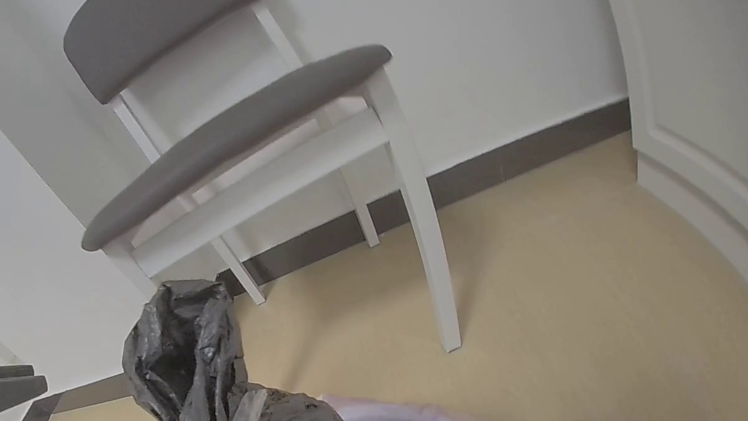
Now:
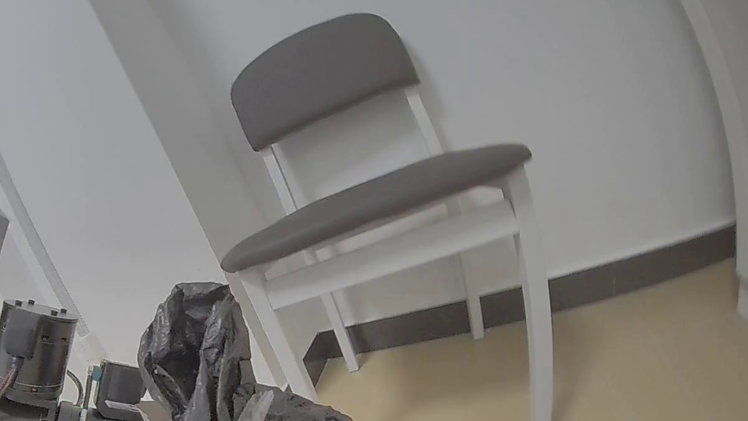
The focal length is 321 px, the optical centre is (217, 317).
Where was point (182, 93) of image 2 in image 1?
[12, 60]
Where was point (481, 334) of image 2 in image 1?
[376, 241]
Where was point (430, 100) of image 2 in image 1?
[281, 11]
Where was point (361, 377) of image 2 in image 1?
[269, 307]
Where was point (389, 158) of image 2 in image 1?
[248, 81]
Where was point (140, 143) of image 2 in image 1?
out of view
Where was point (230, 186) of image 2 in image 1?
[84, 147]
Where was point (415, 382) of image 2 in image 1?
[321, 300]
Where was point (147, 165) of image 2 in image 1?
out of view
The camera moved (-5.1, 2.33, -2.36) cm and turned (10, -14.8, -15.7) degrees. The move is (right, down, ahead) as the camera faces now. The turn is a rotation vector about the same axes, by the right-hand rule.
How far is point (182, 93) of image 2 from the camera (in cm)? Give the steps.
Same point in image 1: (12, 60)
Lens distortion: too large to triangulate
Depth ≈ 68.1 cm
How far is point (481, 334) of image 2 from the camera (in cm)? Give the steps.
Same point in image 1: (376, 241)
Lens distortion: too large to triangulate
Depth ≈ 62.6 cm
